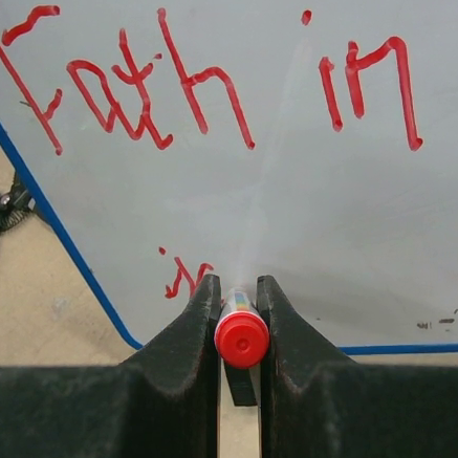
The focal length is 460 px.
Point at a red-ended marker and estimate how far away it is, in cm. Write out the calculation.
Position in the image: (241, 329)
Edge pixels: (232, 366), (252, 306)
Apparent span = sqrt((252 - 232)^2 + (366 - 306)^2) = 63 px
Physical span: about 1.3 cm
Depth = focal length * physical span / apparent span = 460 * 1.3 / 63 = 9.5 cm
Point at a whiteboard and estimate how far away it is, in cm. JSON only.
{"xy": [392, 142], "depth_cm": 15.5}
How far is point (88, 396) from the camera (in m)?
0.04
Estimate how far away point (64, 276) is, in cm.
33.2
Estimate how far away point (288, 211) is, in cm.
18.1
